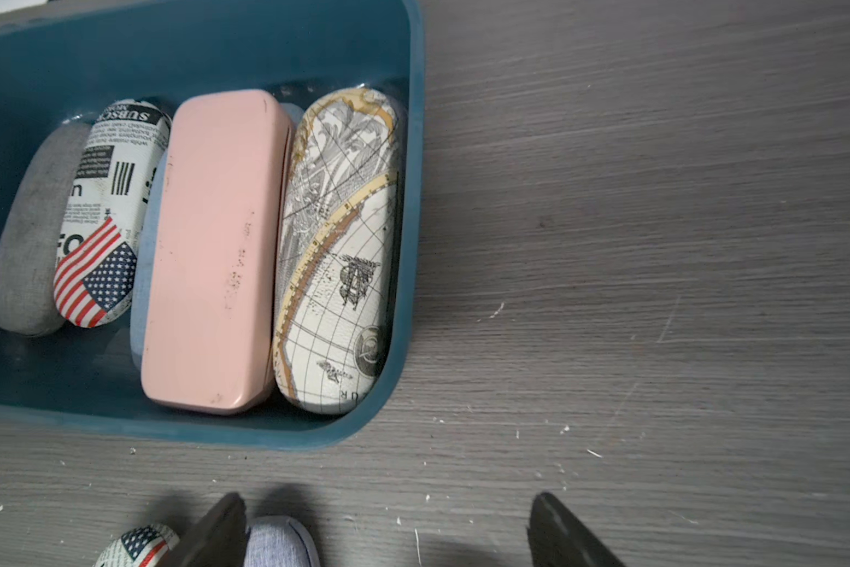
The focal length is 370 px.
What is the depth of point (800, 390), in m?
0.186
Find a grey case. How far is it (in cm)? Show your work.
Location: (31, 241)
Opposite edges: (22, 335), (49, 134)
Size in the image = √((49 − 22)² + (335 − 134)²) = 203 px
Physical size ≈ 14.6 cm
Depth = focal length × physical size ÷ size in the image = 370 × 14.6 ÷ 203 = 26.6 cm
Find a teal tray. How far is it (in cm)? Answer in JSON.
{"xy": [414, 140], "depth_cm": 18.1}
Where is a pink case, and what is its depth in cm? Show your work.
Location: (218, 252)
Opposite edges: (197, 411), (223, 92)
Size in the image = √((223 − 197)² + (411 − 92)²) = 320 px
Physical size ≈ 16.5 cm
Depth = focal length × physical size ÷ size in the image = 370 × 16.5 ÷ 320 = 19.1 cm
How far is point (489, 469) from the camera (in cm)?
21.1
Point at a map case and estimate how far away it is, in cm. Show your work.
Location: (343, 252)
Opposite edges: (319, 414), (357, 87)
Size in the image = √((357 − 319)² + (414 − 87)²) = 329 px
Physical size ≈ 15.8 cm
Depth = focal length × physical size ÷ size in the image = 370 × 15.8 ÷ 329 = 17.8 cm
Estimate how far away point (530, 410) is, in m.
0.212
